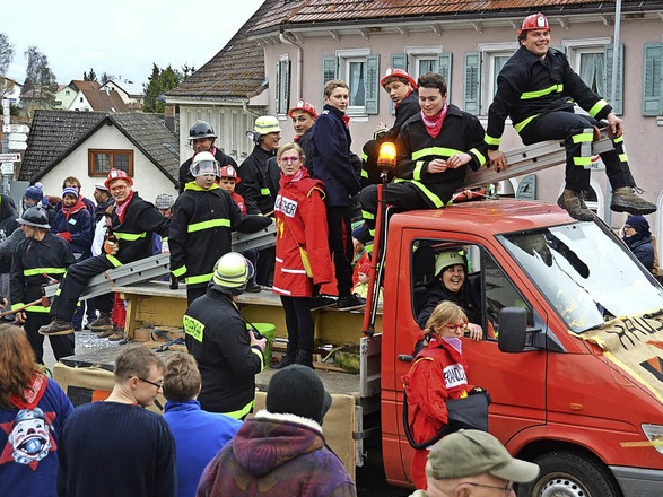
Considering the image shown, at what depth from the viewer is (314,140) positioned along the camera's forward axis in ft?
30.3

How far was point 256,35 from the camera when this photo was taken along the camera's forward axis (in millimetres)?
36823

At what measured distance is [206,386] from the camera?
7.50 metres

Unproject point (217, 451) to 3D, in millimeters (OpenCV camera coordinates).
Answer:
(-562, 998, 5671)

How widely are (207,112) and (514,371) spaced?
1527 inches

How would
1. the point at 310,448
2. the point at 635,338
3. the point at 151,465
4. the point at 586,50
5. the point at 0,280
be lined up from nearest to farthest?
1. the point at 310,448
2. the point at 151,465
3. the point at 635,338
4. the point at 0,280
5. the point at 586,50

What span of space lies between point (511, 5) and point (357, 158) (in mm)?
20060

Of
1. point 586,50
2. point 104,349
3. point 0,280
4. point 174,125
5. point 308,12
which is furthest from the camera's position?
point 174,125

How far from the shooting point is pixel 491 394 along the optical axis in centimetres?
719

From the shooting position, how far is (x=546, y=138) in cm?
814

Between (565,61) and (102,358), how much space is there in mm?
4248

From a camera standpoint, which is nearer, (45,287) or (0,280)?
(45,287)

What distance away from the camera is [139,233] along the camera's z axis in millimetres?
11116

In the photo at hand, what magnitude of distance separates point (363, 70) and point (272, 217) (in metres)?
22.8

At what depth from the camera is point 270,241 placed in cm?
1005

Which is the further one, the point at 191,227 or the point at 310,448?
the point at 191,227

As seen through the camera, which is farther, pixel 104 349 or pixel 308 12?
pixel 308 12

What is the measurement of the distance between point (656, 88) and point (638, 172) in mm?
2117

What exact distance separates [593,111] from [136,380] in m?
4.33

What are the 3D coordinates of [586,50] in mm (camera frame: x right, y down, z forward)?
(6175, -4796, 27949)

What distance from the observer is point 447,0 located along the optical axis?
30061 mm

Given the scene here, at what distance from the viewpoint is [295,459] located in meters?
4.35

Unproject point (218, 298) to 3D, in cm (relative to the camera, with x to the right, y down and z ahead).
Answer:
(-74, 33, 755)
